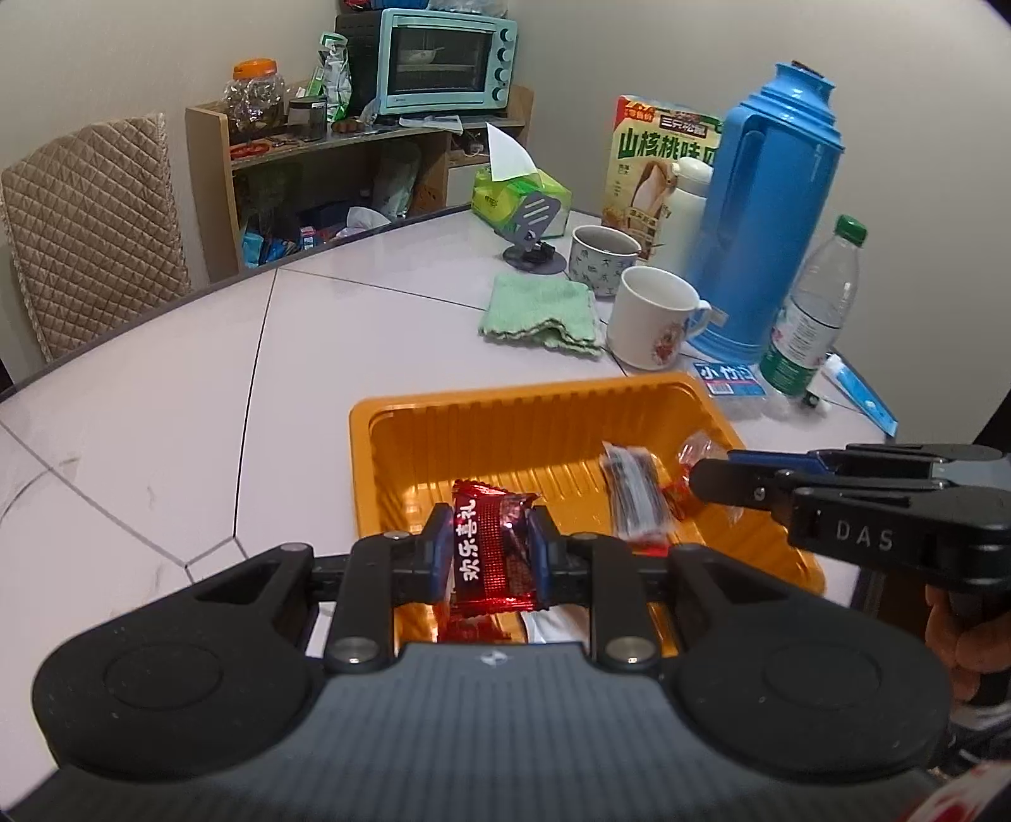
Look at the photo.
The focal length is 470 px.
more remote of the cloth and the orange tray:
the cloth
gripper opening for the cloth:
120 mm
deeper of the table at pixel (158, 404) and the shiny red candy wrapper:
the table
